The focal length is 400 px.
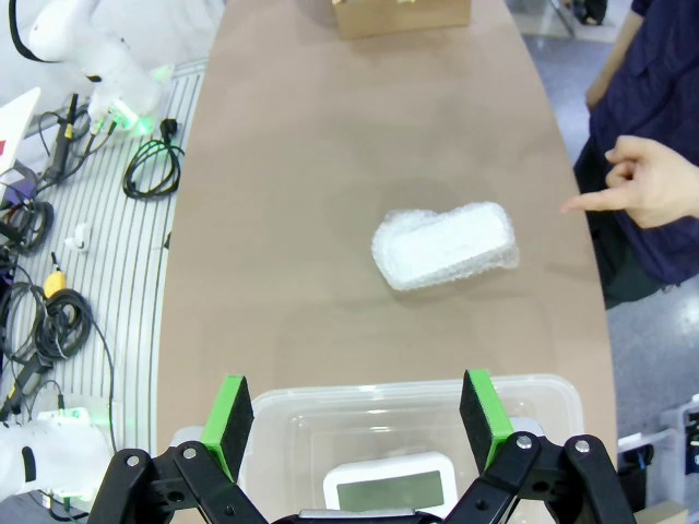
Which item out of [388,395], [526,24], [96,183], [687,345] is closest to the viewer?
[388,395]

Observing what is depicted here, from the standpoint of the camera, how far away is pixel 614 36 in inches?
67.84

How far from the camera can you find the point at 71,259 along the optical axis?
2.425ft

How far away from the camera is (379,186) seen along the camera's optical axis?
533mm

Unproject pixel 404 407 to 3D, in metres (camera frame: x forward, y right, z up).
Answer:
(0.442, 0.063, -0.160)

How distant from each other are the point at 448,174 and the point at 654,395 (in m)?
1.318

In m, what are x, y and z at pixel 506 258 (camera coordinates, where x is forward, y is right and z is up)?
(0.465, 0.192, 0.015)

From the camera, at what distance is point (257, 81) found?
24.93 inches

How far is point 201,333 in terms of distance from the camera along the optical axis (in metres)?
0.502

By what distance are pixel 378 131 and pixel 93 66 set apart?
641mm

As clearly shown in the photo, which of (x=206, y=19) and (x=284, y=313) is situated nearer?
(x=284, y=313)

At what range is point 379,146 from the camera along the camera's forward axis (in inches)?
21.80

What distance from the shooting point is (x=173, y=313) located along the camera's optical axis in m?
0.517

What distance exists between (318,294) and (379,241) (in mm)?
118

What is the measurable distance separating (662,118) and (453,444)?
1.721 feet

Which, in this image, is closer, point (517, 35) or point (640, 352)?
point (517, 35)

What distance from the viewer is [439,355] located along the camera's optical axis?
0.454 meters

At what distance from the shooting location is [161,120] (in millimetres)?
822

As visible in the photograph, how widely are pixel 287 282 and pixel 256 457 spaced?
22.4 centimetres

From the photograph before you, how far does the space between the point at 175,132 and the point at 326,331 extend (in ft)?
1.999

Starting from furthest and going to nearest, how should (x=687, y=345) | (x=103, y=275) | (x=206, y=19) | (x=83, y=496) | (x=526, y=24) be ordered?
(x=526, y=24), (x=206, y=19), (x=687, y=345), (x=103, y=275), (x=83, y=496)

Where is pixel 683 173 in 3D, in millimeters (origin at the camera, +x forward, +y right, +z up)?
(282, 326, 95)
